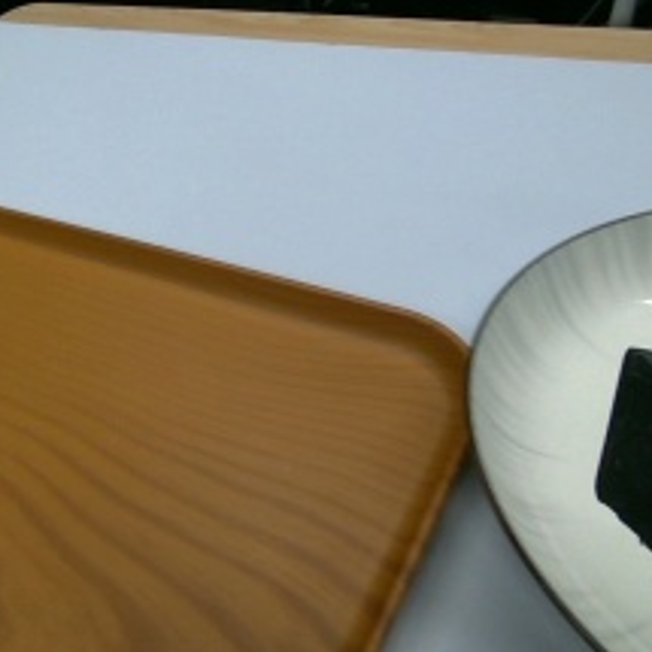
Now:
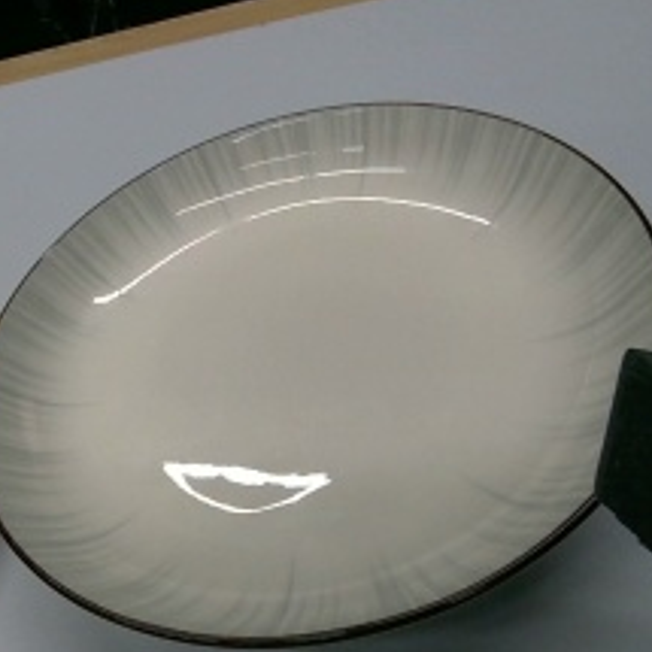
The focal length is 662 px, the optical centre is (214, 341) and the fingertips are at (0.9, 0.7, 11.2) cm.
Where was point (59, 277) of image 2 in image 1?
[531, 302]
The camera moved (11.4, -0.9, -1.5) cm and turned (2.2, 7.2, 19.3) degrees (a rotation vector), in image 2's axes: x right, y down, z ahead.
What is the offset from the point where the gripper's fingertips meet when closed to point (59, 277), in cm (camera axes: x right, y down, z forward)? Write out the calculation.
Match in image 1: (531, 302)
Lens distortion: small
Without the rotation = (531, 302) rotated by (-2.2, -7.2, -19.3) degrees = (410, 244)
Shift in x = 410 − 59 = 351 px
Pixels from centre = 410 − 214 = 196 px
Depth = (focal length × move right − pixels from centre × move ahead) / shift = (662 × 11.4 − 196 × (-1.5)) / 351 = (7546.8 − (-294)) / 351 = 7840.8 / 351 = 22.3 cm
Right of the camera = (x − centre x) × depth / focal length = (59 − 214) × 22.3 / 662 = -5.2 cm
Down from the camera = (y − centre y) × depth / focal length = (277 − 341) × 22.3 / 662 = -2.2 cm
From the fingertips = (right, down, depth) − fingertips = (-5.2, -2.2, 22.3) − (0.9, 0.7, 11.2) = (-6.1, -2.9, 11.1) cm
Between the fingers? no
